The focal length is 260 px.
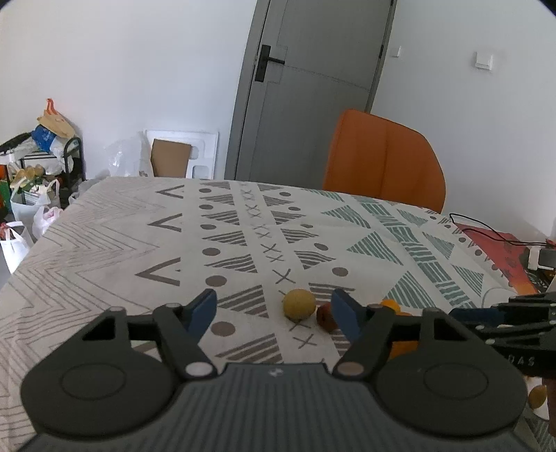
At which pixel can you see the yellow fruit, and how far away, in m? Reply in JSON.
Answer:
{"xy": [299, 304], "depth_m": 0.204}

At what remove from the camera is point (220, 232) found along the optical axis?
29.2cm

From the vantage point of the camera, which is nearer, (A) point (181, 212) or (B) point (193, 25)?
(A) point (181, 212)

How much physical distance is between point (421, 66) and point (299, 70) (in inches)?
28.88

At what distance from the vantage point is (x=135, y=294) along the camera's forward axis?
191 millimetres

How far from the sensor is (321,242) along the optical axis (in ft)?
1.03

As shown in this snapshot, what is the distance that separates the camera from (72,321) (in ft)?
0.48

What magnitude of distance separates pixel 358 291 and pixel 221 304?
5.31 inches

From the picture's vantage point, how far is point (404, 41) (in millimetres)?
1125

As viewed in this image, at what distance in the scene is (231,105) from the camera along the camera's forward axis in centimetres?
140.0

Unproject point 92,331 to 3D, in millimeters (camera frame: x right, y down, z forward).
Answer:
(-66, 36, 71)

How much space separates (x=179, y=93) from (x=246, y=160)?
1.992ft

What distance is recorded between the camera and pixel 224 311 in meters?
0.20

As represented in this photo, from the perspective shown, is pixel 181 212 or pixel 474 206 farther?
pixel 474 206

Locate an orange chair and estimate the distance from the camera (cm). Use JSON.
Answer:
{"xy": [383, 163], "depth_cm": 74.2}

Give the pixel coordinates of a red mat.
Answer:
(500,257)

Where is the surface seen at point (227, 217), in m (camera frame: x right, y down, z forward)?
(-0.061, -0.018, 0.321)

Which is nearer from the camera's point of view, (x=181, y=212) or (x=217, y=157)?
(x=181, y=212)

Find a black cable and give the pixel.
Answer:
(501,238)

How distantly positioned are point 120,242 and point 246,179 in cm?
147.9

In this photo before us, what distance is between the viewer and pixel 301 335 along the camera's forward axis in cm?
19.8
